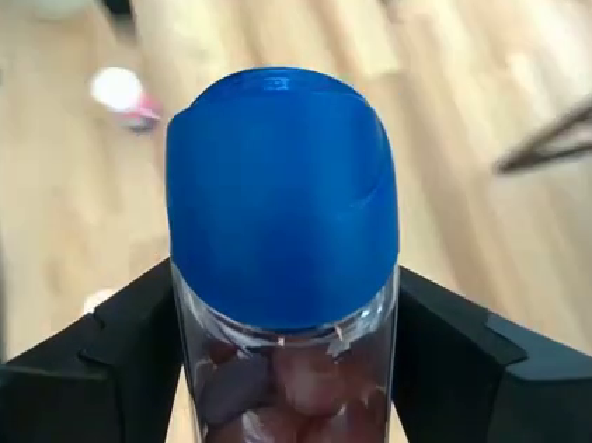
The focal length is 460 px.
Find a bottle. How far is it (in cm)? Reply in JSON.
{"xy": [284, 191], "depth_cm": 7.1}
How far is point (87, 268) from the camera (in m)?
0.47
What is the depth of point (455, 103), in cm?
44.9
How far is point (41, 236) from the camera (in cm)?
48.9
